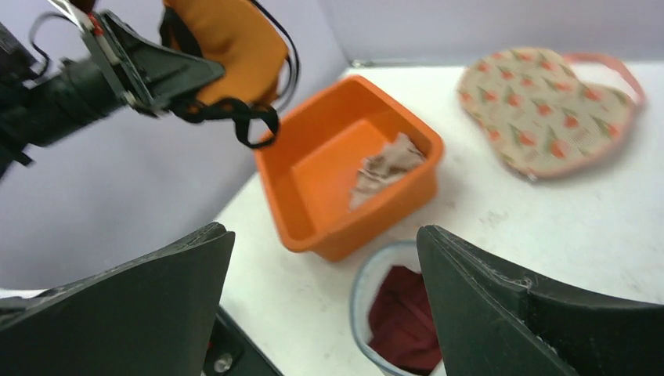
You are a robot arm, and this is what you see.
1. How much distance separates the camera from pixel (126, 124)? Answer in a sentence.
The estimated depth of pixel (126, 124) from the camera is 27.4 inches.
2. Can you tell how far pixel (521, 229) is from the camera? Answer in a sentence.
Along the camera's viewing axis, pixel (521, 229) is 18.1 inches out.
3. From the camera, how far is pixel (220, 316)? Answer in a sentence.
Along the camera's viewing axis, pixel (220, 316) is 24.1 inches out.
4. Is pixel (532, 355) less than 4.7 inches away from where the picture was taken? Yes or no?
Yes
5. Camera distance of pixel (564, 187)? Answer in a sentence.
Pixel (564, 187) lies at roughly 18.3 inches from the camera.
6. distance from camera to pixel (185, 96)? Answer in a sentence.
The range from the camera to pixel (185, 96) is 13.9 inches.
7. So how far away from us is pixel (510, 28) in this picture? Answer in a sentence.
In this image, the depth of pixel (510, 28) is roughly 25.6 inches.
